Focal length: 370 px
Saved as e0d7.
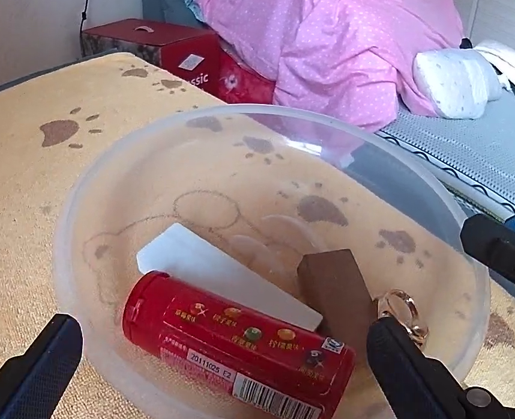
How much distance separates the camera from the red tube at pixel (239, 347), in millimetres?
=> The distance between the lens and the red tube at pixel (239, 347) is 124 mm.
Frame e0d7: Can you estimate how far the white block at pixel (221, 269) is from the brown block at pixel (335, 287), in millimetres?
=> From the brown block at pixel (335, 287) to the white block at pixel (221, 269) it is 55 mm.
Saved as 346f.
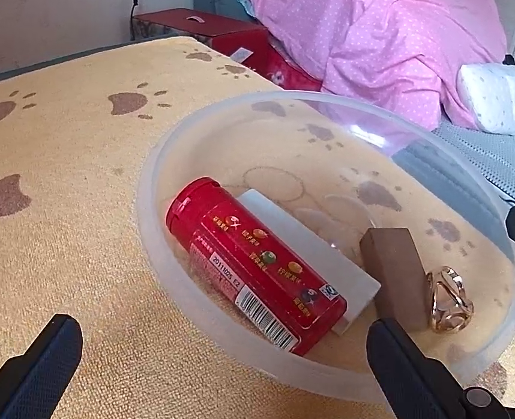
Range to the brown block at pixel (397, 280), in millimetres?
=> In this image, the depth of the brown block at pixel (397, 280) is roughly 175 mm.
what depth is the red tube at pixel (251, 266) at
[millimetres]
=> From the lens, the red tube at pixel (251, 266) is about 151 mm away.
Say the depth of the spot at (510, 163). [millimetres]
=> Looking through the camera, the spot at (510, 163) is about 980 mm away.
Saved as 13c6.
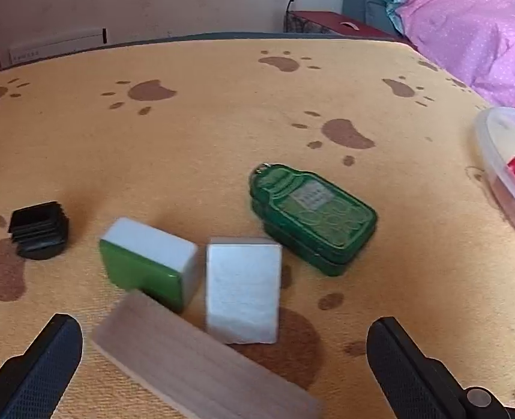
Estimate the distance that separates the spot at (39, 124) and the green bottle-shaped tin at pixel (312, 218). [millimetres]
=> As the crow flies, the spot at (39, 124) to the green bottle-shaped tin at pixel (312, 218) is 224 mm.
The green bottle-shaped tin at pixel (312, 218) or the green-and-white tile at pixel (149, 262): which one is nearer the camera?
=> In the comparison between the green bottle-shaped tin at pixel (312, 218) and the green-and-white tile at pixel (149, 262), the closer to the camera is the green-and-white tile.
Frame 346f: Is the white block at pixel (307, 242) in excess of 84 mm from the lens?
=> yes
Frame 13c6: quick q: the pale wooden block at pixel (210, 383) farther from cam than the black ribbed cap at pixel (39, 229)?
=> no
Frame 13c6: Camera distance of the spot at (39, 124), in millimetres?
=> From where the picture was taken, the spot at (39, 124) is about 253 mm away.
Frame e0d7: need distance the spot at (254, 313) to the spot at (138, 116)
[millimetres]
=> The Euclidean distance from the spot at (254, 313) to the spot at (138, 116) measures 233 mm.
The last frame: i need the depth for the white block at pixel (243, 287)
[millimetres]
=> From where the picture was taken, the white block at pixel (243, 287) is about 148 mm away.
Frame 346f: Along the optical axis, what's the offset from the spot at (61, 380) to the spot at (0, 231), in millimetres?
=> Compared with the spot at (61, 380), the spot at (0, 231) is farther from the lens by 93 mm.
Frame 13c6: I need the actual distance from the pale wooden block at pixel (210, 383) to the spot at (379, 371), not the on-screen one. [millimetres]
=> The Euclidean distance from the pale wooden block at pixel (210, 383) to the spot at (379, 371) measures 59 mm.
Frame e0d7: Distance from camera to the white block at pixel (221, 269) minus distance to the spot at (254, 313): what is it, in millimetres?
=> Compared with the spot at (254, 313), the white block at pixel (221, 269) is farther from the lens by 37 mm.
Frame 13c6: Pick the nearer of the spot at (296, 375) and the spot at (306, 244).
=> Comparing how far the spot at (296, 375) and the spot at (306, 244) are from the camera, the nearer is the spot at (296, 375).
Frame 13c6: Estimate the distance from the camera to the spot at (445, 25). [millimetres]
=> The spot at (445, 25) lies at roughly 1153 mm from the camera.
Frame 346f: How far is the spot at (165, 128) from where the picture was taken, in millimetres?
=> From the lens, the spot at (165, 128) is about 280 mm away.
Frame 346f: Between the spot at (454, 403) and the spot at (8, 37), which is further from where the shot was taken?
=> Measured from the camera, the farther of the spot at (8, 37) and the spot at (454, 403) is the spot at (8, 37).
